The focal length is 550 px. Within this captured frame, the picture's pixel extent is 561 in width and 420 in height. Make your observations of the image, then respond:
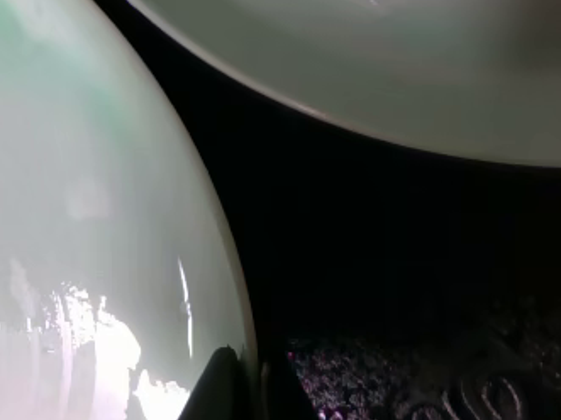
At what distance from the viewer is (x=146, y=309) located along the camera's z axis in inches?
4.02

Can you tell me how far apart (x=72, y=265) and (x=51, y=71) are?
0.120ft

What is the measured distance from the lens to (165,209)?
9.9 cm

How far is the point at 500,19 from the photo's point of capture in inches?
3.57

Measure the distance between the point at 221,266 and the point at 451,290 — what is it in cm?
4.1

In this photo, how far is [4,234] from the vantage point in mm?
104

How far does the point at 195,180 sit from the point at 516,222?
0.06 meters

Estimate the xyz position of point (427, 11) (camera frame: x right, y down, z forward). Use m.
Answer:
(0.024, -0.033, 0.092)

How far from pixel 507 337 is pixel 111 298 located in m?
0.07

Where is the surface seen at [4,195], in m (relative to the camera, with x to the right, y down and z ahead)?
(-0.054, -0.003, 0.103)

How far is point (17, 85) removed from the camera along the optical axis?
0.326 feet

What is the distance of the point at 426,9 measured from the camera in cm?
9.2

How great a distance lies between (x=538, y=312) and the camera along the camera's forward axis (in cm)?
9.8

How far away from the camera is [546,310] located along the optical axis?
0.10 m

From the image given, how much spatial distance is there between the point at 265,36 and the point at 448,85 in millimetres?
31

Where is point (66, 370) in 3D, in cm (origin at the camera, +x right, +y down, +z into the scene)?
(-4.2, 3.2, 10.6)

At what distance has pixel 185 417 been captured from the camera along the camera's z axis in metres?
0.07

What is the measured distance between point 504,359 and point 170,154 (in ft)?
0.23
